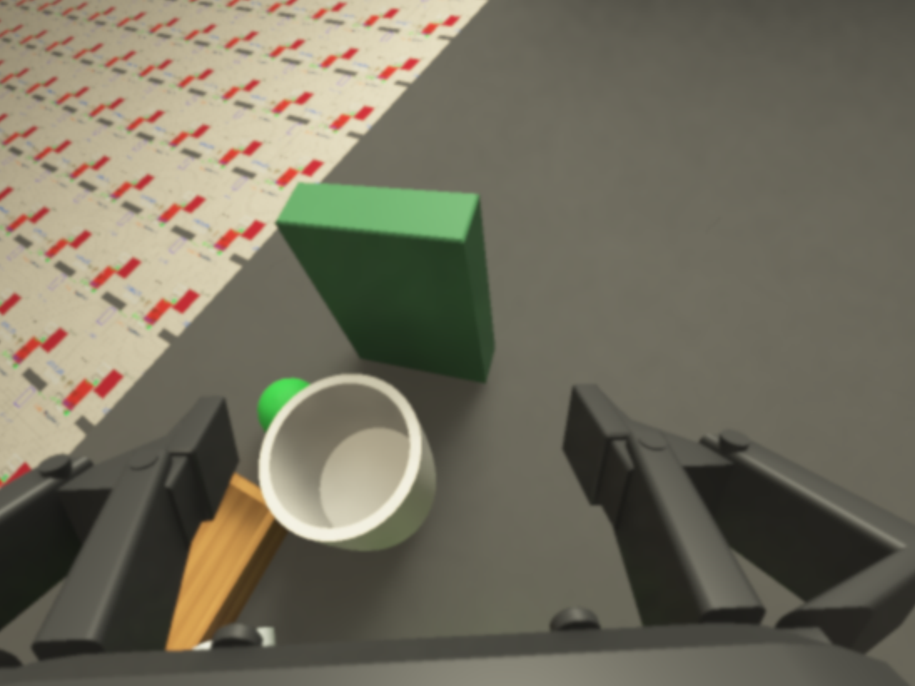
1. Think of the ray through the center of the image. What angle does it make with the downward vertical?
30°
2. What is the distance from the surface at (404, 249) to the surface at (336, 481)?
120 millimeters
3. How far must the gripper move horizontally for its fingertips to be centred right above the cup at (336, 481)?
43 millimeters
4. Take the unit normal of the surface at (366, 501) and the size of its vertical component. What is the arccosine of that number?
0°
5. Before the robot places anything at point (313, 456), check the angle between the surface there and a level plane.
86°
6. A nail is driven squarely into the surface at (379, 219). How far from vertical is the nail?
0°
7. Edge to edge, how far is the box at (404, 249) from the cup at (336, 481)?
30 millimeters
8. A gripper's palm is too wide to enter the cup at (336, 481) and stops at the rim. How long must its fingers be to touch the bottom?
48 millimeters
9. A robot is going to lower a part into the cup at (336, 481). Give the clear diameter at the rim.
56 millimeters
